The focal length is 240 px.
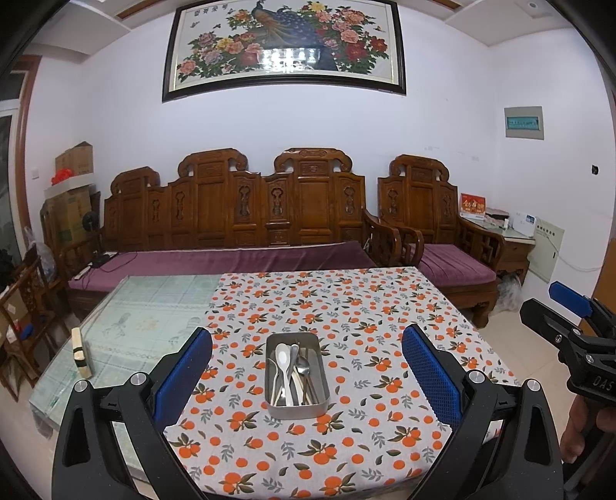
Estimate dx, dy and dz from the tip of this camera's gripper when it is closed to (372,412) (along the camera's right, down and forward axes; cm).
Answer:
(13.1, 27.0, 26.5)

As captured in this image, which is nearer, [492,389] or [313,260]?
[492,389]

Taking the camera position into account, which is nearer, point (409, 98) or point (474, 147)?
point (409, 98)

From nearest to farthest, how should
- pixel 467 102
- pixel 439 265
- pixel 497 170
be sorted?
pixel 439 265
pixel 467 102
pixel 497 170

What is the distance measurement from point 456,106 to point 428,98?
0.298m

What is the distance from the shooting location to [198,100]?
1.275 m

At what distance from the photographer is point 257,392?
1.460 feet

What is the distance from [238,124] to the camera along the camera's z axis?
1380mm

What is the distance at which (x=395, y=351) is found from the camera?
1.811 feet

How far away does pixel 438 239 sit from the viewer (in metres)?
1.627

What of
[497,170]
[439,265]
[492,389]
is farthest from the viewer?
[497,170]

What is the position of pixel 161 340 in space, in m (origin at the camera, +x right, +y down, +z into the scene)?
(-0.425, 0.230, 0.571)

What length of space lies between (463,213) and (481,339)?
1.439 m

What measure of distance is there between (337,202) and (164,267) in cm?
119.3

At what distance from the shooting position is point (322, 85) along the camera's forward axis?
4.289ft

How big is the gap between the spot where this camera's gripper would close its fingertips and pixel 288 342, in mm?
459

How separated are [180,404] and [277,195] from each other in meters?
1.546

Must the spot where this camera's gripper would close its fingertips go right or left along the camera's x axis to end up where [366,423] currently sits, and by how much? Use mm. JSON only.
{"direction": "right", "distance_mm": 115}

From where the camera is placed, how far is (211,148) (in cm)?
142.8

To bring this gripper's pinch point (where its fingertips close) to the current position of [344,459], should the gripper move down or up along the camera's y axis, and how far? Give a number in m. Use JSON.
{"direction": "down", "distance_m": 0.310}

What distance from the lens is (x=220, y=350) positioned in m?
0.556

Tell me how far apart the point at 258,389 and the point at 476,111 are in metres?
2.428

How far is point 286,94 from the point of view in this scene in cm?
132.1

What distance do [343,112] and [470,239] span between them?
1291mm

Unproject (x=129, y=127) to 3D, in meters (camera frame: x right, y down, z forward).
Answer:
(-1.425, -1.079, 1.265)

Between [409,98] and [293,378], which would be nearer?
[293,378]

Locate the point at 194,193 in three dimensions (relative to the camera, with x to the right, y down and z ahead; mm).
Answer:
(-794, -482, 1485)
